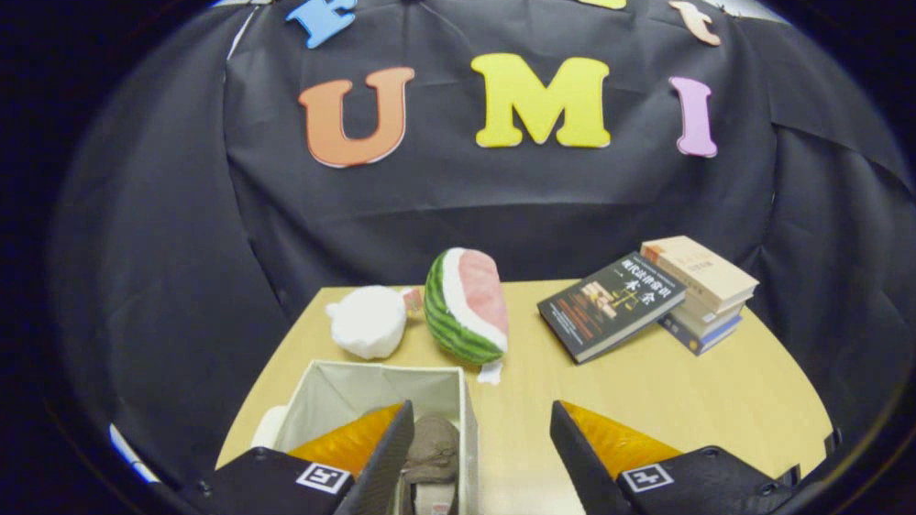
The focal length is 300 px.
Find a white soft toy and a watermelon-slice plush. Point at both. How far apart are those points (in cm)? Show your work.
White soft toy: at (368, 316), depth: about 48.0 cm
Watermelon-slice plush: at (466, 310), depth: about 46.2 cm
Gap in the image plane: about 17.7 cm
Depth gap = 48.0 - 46.2 = 1.8 cm
Straight-line distance = sqrt(gap in the image plane^2 + depth gap^2) = sqrt(17.7^2 + 1.8^2) = 17.8 cm
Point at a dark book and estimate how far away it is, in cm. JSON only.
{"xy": [608, 305], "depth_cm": 53.5}
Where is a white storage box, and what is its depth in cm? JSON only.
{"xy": [343, 388], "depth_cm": 32.6}
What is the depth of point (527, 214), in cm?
76.6
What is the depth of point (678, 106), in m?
0.59
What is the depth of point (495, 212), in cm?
76.1
